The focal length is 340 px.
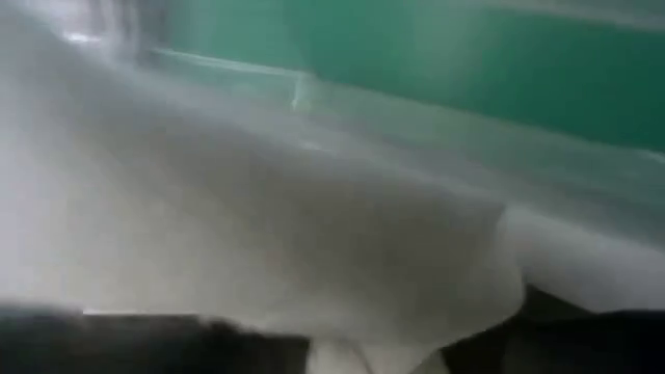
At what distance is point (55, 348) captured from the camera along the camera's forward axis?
36mm

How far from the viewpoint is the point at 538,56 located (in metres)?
0.12

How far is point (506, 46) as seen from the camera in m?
0.12

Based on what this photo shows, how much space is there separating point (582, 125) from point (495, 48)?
0.04 meters

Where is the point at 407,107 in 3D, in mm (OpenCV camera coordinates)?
(30, -34, 137)

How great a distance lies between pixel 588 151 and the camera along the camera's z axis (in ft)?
0.39

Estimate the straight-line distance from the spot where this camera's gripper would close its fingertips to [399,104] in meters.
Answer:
0.06

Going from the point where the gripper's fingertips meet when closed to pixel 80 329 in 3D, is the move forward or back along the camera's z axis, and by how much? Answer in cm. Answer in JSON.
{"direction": "back", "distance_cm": 7.3}

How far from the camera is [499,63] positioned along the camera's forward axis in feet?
0.41

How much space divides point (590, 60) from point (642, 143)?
0.04m

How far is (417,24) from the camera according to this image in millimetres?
138

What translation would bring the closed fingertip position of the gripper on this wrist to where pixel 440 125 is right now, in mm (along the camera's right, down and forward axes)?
(30, -44, 20)

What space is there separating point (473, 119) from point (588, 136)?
0.04 metres

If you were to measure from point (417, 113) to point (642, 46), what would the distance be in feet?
0.26

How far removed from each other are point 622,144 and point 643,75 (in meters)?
0.03

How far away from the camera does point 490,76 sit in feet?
0.41

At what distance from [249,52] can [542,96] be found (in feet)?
0.41

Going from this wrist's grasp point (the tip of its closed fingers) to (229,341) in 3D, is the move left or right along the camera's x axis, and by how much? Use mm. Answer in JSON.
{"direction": "left", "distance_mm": 22}

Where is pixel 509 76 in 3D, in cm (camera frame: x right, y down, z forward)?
(6.5, -4.2, 12.4)

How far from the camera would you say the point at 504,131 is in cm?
12.6

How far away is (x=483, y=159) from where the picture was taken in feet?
0.40

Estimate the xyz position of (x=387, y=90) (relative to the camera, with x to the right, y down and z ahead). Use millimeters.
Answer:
(22, -42, 141)
